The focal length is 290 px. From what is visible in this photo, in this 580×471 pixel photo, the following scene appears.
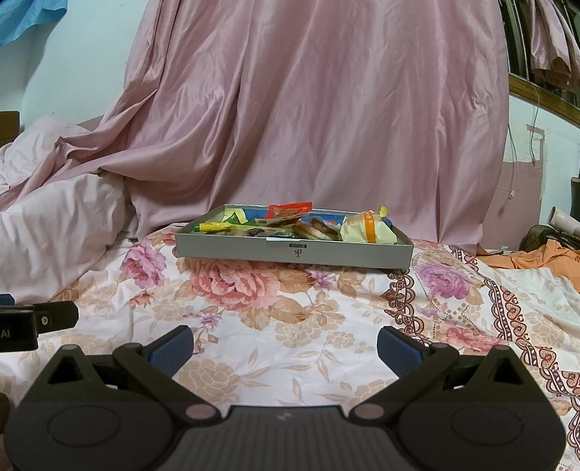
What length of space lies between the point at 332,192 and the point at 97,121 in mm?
855

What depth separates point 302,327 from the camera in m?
0.360

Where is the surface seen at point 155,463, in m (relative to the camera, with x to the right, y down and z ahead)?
(-0.023, 0.039, 0.034)

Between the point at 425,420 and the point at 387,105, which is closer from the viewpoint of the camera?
the point at 425,420

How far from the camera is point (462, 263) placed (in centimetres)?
43.2

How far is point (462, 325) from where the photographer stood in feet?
1.106

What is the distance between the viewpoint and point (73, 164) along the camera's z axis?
522 mm

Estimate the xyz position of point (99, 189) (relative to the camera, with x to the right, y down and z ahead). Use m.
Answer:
(-0.359, -0.095, 0.455)

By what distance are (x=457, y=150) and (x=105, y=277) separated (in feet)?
2.874

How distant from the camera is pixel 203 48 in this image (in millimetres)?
618

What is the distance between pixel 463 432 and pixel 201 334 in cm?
34.4

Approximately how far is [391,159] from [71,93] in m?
1.189

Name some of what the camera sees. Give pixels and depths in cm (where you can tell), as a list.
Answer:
- yellow-green stick (217, 226): 44.1 cm
- pink satin curtain (314, 106): 68.8 cm
- red packet (287, 212): 49.1 cm
- floral sheet (283, 311): 39.2 cm
- shallow grey box (244, 252): 39.8 cm
- orange band (368, 229)

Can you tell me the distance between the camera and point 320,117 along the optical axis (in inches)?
26.93

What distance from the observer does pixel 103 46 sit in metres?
0.733

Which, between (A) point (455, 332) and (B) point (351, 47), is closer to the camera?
(A) point (455, 332)

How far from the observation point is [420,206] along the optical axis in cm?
75.0

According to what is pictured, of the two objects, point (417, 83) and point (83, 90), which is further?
point (83, 90)
